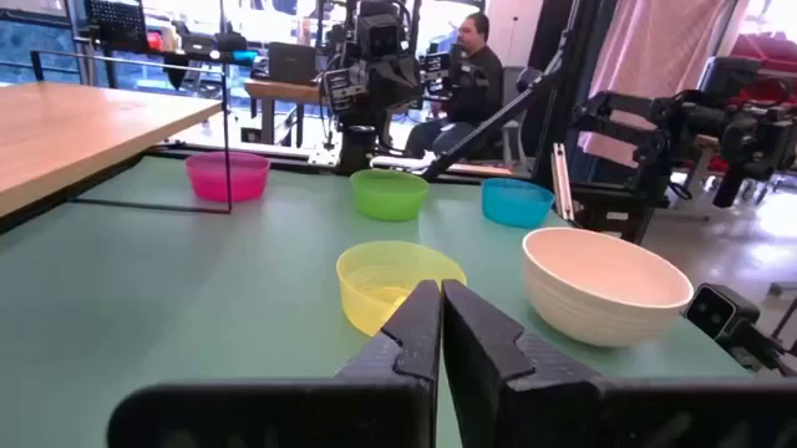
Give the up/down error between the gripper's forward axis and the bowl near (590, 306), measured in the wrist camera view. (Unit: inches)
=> Nudge it 4.5 inches down.
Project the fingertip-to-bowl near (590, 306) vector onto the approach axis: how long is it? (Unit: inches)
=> About 7.4 inches.
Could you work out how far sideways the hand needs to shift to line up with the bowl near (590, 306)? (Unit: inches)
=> Looks like 5.6 inches right.
